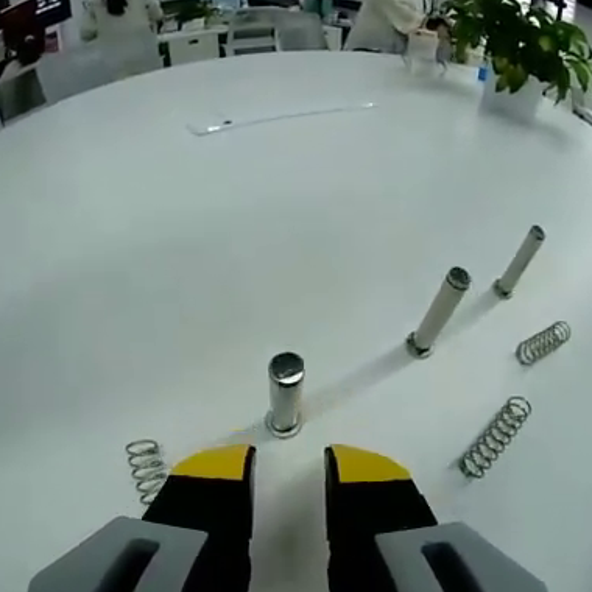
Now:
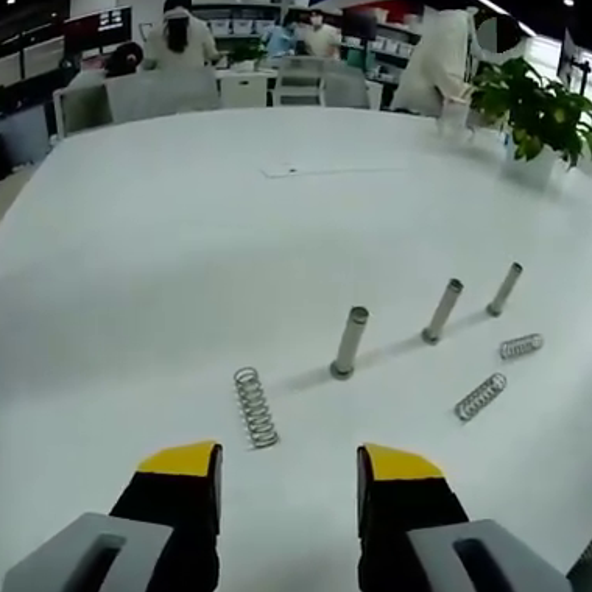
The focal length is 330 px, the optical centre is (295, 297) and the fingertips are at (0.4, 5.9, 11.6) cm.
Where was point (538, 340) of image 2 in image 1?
[563, 330]
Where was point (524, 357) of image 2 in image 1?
[548, 357]
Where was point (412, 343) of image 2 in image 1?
[397, 357]
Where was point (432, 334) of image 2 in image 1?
[423, 343]
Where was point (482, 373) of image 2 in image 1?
[496, 394]
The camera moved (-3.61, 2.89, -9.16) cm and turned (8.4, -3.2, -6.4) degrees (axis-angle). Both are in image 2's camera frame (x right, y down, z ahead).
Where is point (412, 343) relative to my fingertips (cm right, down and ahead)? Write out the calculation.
In image 1: (397, 357)
Lens distortion: small
With the camera's turn undone = (397, 357) rotated by (-8.4, 3.2, 6.4) degrees = (412, 423)
Disparity in y = 423 − 343 = 80 px
Pixels from centre = 423 − 297 = 126 px
Depth = (focal length × move down − pixels from centre × move ahead) / disparity = (330 × 2.89 − 126 × (-9.16)) / 80 = (953.7 − (-1154.16)) / 80 = 2107.86 / 80 = 26.3 cm
Right of the camera ≈ 9.7 cm
Down from the camera ≈ 3.8 cm
Offset = (right, down, depth) − fingertips = (9.7, 3.8, 26.3) − (0.4, 5.9, 11.6) = (9.3, -2.1, 14.7) cm
Would the fingertips close on that exact spot? no
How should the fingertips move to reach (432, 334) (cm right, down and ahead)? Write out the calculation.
In image 1: (423, 343)
Lens distortion: small
With the camera's turn undone = (423, 343) rotated by (-8.4, 3.2, 6.4) degrees = (441, 412)
Disparity in y = 412 − 334 = 78 px
Pixels from centre = 412 − 297 = 115 px
Depth = (focal length × move down − pixels from centre × move ahead) / disparity = (330 × 2.89 − 115 × (-9.16)) / 78 = (953.7 − (-1053.4)) / 78 = 2007.1 / 78 = 25.7 cm
Right of the camera ≈ 11.3 cm
Down from the camera ≈ 3.0 cm
Offset = (right, down, depth) − fingertips = (11.3, 3.0, 25.7) − (0.4, 5.9, 11.6) = (10.9, -2.9, 14.1) cm
Would the fingertips close on that exact spot? no
